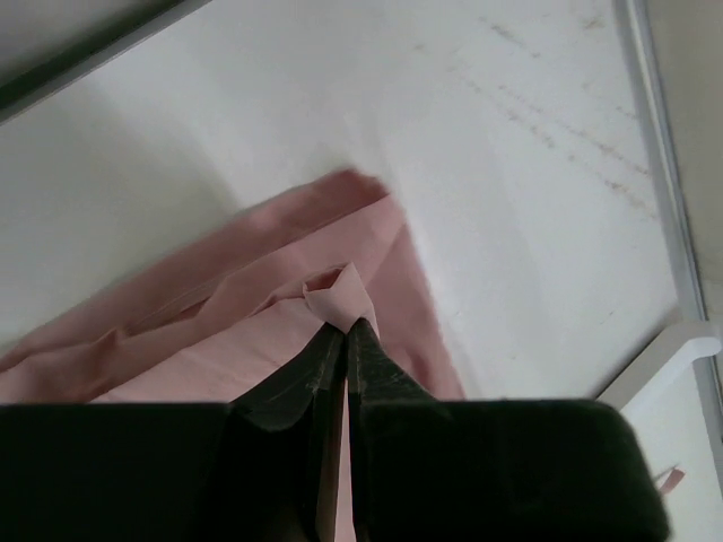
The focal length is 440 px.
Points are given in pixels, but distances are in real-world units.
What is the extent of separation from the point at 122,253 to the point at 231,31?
11.1 cm

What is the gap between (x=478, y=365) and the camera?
11.66 inches

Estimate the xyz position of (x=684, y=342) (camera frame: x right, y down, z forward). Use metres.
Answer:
(0.245, 0.050, 0.336)

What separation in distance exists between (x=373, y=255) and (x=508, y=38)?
139 millimetres

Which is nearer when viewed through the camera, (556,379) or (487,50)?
(487,50)

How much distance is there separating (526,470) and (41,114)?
22.0 centimetres

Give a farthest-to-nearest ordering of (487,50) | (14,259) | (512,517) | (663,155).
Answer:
(663,155) → (487,50) → (14,259) → (512,517)

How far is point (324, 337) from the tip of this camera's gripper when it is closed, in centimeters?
3.0

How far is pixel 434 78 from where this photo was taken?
0.23 metres

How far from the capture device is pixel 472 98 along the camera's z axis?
240 mm

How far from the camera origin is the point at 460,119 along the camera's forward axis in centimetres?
24.1

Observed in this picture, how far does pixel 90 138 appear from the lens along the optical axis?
7.30 inches

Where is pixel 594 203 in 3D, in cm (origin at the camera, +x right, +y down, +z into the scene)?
(15.3, -4.9, 29.2)

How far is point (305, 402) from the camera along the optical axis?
7.7cm

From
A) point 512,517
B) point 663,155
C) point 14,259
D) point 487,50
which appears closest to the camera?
point 512,517

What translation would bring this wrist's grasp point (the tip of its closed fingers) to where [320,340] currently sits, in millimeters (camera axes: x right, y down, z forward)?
(-6, 0, -32)

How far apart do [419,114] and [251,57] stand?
0.289 feet

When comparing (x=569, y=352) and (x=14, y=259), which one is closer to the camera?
(x=14, y=259)

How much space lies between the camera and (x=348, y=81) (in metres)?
0.21

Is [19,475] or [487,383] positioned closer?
[19,475]

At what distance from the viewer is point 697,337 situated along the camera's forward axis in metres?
0.34

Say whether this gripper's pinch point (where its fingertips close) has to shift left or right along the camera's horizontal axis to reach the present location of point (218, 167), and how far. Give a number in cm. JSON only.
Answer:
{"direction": "left", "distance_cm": 6.2}

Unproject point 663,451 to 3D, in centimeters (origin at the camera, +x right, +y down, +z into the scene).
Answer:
(28.3, 16.4, 41.3)

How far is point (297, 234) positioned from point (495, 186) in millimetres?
121

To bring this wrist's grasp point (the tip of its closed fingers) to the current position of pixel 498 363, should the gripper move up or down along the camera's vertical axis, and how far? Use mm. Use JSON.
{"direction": "down", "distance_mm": 43}

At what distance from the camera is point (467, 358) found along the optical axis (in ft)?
0.95

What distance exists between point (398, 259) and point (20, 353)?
18.8 cm
